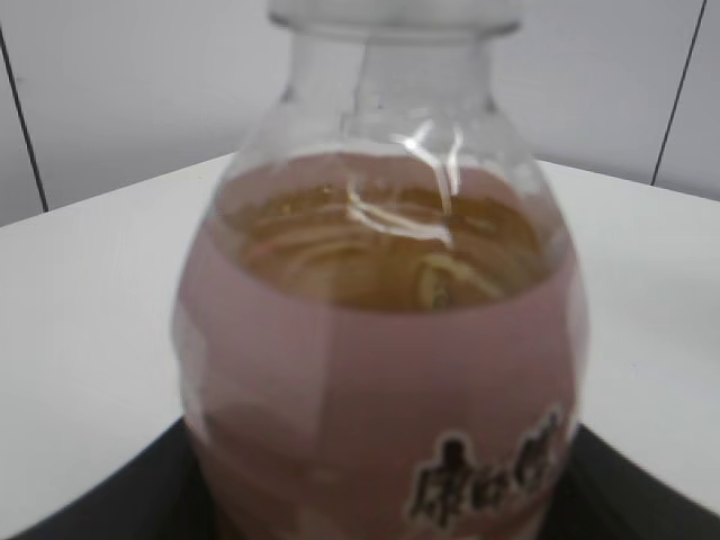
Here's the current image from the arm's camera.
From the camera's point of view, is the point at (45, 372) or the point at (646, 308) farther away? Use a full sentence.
Comparing the point at (45, 372) and the point at (646, 308), the more distant object is the point at (646, 308).

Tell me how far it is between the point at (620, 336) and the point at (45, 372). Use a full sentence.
distance from the point at (620, 336) to the point at (45, 372) is roughly 33.1 cm

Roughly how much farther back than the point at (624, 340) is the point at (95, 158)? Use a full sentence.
From the viewpoint, the point at (95, 158) is farther than the point at (624, 340) by approximately 26.1 cm.

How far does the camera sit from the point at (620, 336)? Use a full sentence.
In this image, the depth of the point at (620, 336) is roughly 34.0 cm.

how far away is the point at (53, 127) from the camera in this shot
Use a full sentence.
The estimated depth of the point at (53, 127) from the camera is 56.0 cm.

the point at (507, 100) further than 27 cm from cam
Yes.

